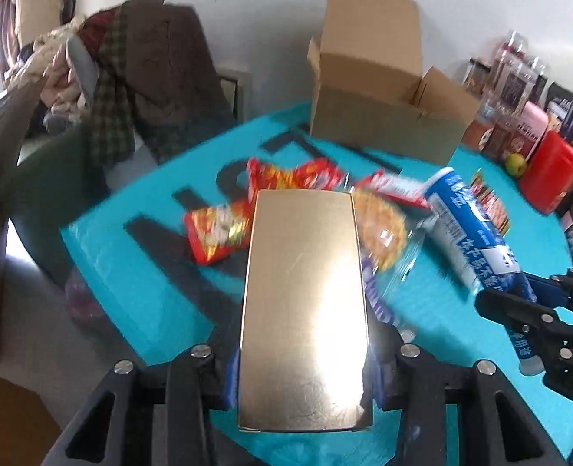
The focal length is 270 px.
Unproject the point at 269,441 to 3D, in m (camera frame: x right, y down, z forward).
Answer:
(-0.013, 0.132, 0.131)

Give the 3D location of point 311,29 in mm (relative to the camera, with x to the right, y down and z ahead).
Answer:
(64, -607, 623)

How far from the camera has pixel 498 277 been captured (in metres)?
0.114

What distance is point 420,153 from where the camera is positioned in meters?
0.355

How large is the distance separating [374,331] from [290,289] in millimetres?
35

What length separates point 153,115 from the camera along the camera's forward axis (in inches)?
25.09

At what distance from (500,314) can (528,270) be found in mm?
246

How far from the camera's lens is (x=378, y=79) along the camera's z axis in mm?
472

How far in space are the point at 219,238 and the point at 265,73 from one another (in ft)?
2.713

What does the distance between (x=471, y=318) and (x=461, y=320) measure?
14 mm

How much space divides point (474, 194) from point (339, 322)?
0.282m

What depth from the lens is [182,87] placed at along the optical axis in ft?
2.276

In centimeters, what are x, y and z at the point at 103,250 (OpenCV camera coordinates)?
(-16.2, 1.6, 19.5)

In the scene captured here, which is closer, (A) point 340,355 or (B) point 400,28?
(A) point 340,355

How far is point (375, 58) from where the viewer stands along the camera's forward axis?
444mm

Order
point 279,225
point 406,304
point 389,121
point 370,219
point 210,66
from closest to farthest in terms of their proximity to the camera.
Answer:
point 279,225 < point 406,304 < point 370,219 < point 389,121 < point 210,66

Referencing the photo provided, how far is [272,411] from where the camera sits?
7.4 centimetres

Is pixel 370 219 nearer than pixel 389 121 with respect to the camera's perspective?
Yes

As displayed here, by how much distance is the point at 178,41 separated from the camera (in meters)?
0.608

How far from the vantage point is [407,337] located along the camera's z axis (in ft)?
0.611

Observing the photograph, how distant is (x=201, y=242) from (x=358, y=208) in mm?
143

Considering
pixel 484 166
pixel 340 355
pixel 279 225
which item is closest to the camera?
pixel 340 355

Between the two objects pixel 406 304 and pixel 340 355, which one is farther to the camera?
pixel 406 304
